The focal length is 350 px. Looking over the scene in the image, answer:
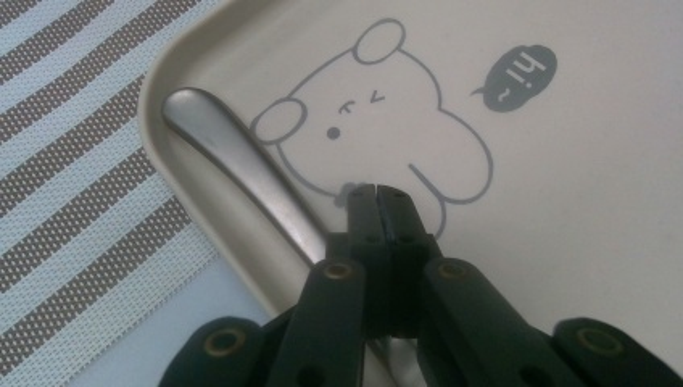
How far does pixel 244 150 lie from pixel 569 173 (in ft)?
0.363

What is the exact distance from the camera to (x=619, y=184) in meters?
0.116

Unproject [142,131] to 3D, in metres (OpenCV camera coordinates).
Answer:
(-0.064, -0.020, 0.111)

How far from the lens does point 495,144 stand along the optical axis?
0.120 metres

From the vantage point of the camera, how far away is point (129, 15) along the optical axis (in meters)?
0.136

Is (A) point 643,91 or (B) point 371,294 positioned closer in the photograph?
(B) point 371,294

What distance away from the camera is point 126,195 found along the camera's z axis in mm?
122

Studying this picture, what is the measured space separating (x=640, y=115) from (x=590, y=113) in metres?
0.017

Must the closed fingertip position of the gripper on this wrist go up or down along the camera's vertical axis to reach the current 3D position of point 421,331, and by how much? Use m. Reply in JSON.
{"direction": "down", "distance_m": 0.022}

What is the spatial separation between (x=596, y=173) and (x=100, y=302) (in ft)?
0.562

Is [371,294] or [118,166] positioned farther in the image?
[118,166]

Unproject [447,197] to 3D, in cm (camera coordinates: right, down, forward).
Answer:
(3.5, 0.1, 11.7)

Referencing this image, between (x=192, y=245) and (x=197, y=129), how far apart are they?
0.130ft

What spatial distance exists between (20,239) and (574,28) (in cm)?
21.1

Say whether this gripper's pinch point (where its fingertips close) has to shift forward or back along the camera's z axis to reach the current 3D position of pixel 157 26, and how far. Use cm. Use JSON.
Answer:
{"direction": "forward", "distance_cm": 2.1}

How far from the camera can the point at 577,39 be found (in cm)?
12.6

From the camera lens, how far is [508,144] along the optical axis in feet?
0.392

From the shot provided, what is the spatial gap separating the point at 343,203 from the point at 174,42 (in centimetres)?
8.0

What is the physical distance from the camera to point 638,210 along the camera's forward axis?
11.4cm

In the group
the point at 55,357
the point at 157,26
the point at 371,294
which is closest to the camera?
the point at 371,294

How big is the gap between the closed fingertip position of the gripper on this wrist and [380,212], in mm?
25

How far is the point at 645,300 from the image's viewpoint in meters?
0.109

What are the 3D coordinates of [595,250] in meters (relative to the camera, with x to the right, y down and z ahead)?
(0.082, 0.018, 0.112)

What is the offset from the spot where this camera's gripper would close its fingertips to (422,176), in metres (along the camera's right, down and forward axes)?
(0.018, -0.013, 0.005)

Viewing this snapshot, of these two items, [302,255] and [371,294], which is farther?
[302,255]

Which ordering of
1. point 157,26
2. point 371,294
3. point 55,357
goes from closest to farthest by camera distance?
point 371,294
point 55,357
point 157,26

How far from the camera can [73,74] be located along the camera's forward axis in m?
0.131
